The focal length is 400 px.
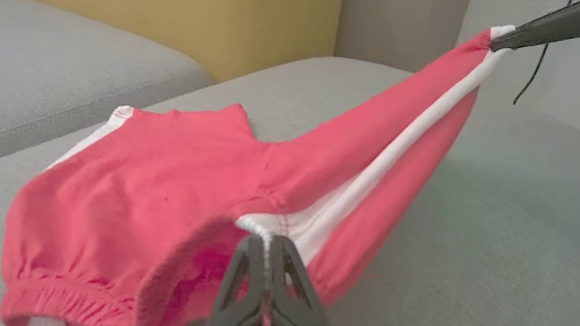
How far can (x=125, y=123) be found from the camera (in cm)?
41.0

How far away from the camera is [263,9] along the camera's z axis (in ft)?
2.43

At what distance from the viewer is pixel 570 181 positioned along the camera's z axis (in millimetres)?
419

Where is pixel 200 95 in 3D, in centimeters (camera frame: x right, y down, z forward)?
(-11.3, -8.3, 50.6)

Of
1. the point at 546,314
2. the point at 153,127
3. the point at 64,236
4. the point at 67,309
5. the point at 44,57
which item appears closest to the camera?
the point at 67,309

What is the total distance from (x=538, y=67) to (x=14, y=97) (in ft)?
3.46

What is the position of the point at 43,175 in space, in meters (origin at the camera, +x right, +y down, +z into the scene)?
(-0.185, 0.008, 0.287)

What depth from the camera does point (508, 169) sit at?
1.356 ft

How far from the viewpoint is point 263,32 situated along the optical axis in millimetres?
759

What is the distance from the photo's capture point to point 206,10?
30.12 inches

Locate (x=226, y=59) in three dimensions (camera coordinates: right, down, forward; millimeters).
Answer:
(-122, -194, 784)

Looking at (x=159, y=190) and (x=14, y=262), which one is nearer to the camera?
(x=14, y=262)

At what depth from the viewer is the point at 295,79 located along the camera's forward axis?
0.57 metres

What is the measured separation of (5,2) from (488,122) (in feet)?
3.57

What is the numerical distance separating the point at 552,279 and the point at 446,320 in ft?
0.38

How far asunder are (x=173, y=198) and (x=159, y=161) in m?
0.06

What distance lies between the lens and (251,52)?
0.77 meters

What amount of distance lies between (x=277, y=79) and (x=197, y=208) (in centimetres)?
32.5

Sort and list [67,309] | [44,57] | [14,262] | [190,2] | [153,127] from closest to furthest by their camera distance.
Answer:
[67,309]
[14,262]
[153,127]
[44,57]
[190,2]

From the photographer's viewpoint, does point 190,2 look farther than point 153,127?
Yes

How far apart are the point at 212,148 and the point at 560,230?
0.31m

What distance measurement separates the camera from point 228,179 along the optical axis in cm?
32.1
